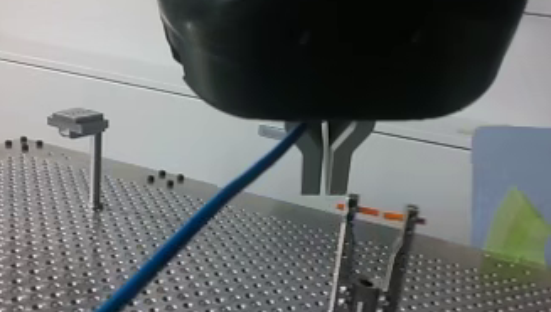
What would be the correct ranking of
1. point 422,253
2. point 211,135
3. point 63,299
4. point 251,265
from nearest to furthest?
point 63,299, point 251,265, point 422,253, point 211,135

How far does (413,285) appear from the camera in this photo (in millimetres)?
515

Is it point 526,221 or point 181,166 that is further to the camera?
point 181,166

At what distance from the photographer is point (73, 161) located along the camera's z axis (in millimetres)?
745

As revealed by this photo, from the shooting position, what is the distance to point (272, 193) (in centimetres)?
120.4

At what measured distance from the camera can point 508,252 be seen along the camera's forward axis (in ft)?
2.046

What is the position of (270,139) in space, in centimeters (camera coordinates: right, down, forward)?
(-1.2, -3.9, 117.3)

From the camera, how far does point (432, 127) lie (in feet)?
3.724

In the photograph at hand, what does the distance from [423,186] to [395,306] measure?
0.877m

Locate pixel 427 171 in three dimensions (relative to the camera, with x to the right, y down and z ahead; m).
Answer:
(0.321, 0.032, 1.081)

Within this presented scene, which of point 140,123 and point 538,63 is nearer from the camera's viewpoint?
point 538,63

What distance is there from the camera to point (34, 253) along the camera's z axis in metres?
0.483

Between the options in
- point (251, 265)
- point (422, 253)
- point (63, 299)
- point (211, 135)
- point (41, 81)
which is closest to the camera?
point (63, 299)

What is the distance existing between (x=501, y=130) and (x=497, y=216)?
0.442 meters

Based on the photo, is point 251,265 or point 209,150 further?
point 209,150

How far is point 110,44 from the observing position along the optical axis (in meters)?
1.543

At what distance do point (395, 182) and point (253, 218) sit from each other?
55.7cm

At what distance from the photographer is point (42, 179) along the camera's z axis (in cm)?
66.3

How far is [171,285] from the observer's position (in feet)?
1.503

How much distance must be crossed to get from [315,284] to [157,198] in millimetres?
258

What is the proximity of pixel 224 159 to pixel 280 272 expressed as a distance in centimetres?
73.6

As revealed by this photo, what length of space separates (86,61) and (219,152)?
0.485m

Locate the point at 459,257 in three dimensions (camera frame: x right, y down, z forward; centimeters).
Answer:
(21.5, 11.8, 59.5)
